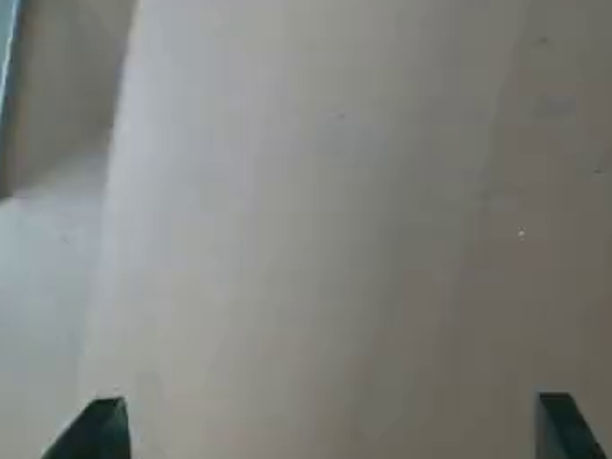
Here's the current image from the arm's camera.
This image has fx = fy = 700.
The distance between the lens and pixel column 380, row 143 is 51.0 cm.
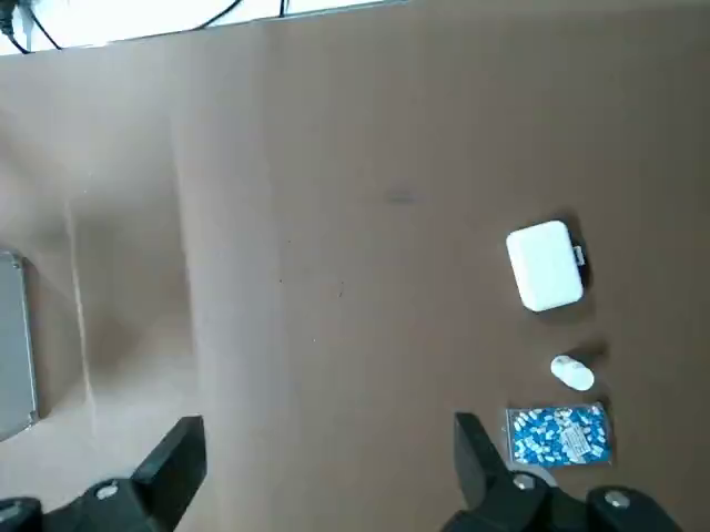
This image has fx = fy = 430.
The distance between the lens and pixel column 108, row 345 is 60.9 cm.
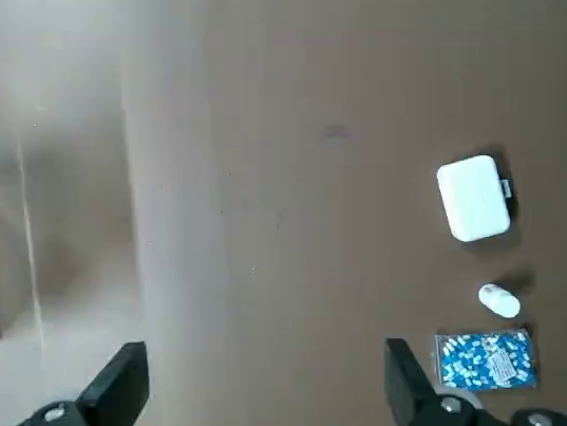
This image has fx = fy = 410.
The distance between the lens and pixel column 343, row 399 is 60.2 cm.
